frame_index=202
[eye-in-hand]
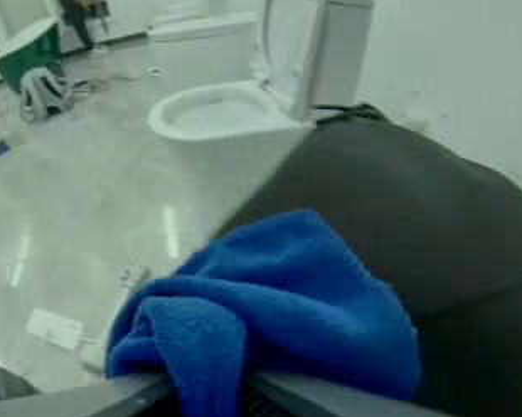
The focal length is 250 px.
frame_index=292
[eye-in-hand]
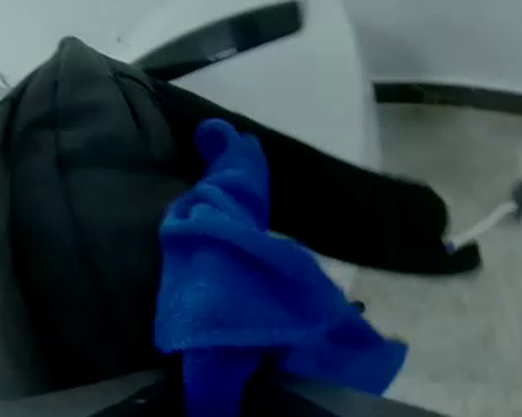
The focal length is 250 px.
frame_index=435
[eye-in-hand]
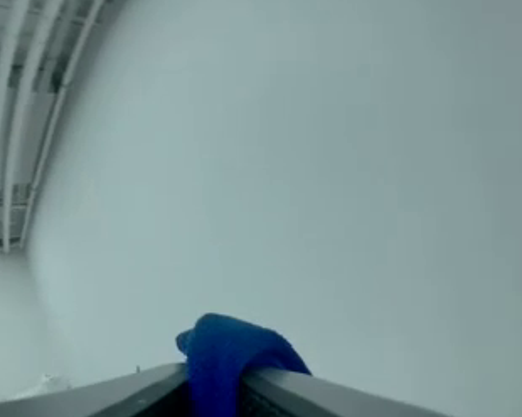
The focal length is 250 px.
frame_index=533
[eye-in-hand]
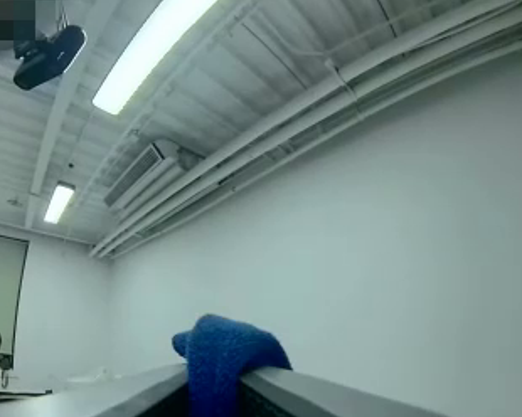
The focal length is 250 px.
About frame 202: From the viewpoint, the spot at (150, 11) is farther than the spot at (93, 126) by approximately 1467mm.
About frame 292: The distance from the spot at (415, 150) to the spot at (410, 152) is 15mm.
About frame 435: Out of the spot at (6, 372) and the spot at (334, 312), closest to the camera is the spot at (334, 312).
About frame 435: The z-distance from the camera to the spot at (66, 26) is 1036mm.
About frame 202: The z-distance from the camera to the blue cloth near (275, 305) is 94mm.
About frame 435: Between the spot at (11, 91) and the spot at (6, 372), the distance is 3554mm.
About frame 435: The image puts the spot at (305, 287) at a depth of 591mm.
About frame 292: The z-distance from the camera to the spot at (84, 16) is 547mm.
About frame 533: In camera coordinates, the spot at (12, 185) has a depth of 2222mm.
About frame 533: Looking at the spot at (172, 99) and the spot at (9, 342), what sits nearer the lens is the spot at (172, 99).
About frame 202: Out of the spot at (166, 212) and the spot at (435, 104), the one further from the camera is the spot at (166, 212).
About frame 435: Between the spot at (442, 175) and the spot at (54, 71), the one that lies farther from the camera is the spot at (54, 71).
